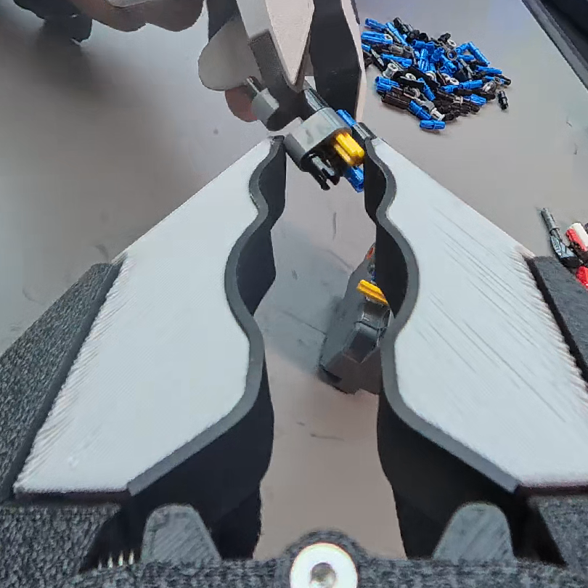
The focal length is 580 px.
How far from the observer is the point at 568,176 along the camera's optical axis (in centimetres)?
37.4

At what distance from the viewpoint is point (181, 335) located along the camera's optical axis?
8.5 cm

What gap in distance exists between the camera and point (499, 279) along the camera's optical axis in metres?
0.090

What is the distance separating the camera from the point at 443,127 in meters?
0.338

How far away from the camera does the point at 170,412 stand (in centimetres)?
7.5

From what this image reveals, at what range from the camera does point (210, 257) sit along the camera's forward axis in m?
0.096

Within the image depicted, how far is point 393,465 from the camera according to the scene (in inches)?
3.18

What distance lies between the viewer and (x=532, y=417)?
0.236 feet

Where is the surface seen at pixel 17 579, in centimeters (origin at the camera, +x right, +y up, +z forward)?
(-2.6, -2.6, 6.2)

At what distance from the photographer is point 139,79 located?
266 millimetres
